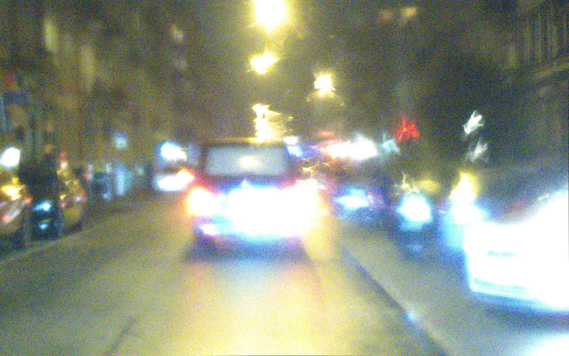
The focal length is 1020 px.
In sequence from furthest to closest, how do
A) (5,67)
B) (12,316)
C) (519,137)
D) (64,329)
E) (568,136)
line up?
(519,137) → (568,136) → (5,67) → (12,316) → (64,329)

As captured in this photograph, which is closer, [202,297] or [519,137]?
[202,297]

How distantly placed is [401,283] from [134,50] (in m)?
41.5

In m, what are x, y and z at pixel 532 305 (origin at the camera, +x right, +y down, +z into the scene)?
(2.32, 1.20, 9.42)

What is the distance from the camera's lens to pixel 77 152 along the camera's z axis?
42.9 metres

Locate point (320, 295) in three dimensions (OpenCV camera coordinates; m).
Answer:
(0.44, 1.39, 11.70)

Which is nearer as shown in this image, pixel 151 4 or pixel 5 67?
pixel 5 67

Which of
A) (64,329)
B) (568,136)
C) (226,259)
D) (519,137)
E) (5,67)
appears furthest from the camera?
(519,137)

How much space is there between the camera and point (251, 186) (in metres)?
16.8

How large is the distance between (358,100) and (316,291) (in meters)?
61.4

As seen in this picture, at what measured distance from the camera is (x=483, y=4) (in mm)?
56457

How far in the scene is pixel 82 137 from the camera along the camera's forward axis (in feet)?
144

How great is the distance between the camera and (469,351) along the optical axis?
8476mm

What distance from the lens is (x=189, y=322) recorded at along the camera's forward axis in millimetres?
9839

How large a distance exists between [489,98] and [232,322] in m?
36.8

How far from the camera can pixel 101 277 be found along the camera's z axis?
45.2 ft

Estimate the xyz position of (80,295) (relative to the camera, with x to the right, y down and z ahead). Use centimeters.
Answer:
(-236, 140, 1181)

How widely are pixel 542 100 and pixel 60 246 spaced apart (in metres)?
30.1

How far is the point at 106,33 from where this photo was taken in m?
48.1

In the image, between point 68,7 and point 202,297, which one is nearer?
point 202,297

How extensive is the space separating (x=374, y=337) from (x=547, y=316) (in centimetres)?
179

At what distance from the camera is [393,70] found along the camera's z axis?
215ft

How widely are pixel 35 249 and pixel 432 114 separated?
31991 millimetres
